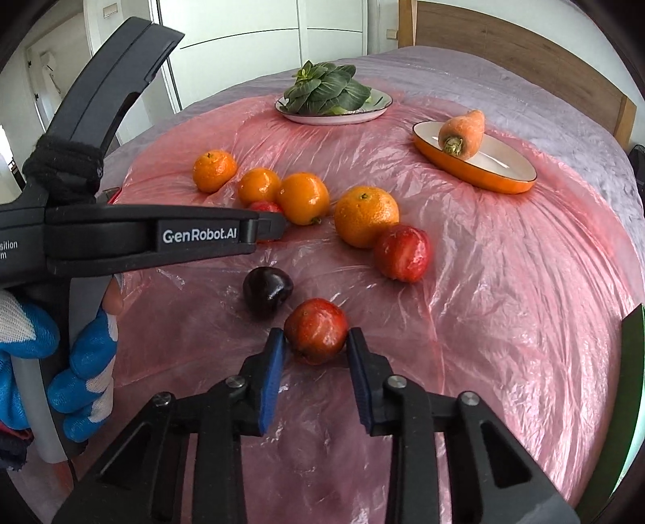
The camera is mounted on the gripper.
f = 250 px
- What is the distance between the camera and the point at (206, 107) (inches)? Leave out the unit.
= 16
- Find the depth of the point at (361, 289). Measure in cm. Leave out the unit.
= 14
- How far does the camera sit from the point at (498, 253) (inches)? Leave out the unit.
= 5
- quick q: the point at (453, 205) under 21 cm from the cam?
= Yep
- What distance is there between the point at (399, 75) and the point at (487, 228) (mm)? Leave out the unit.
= 657
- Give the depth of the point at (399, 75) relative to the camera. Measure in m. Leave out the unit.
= 0.52
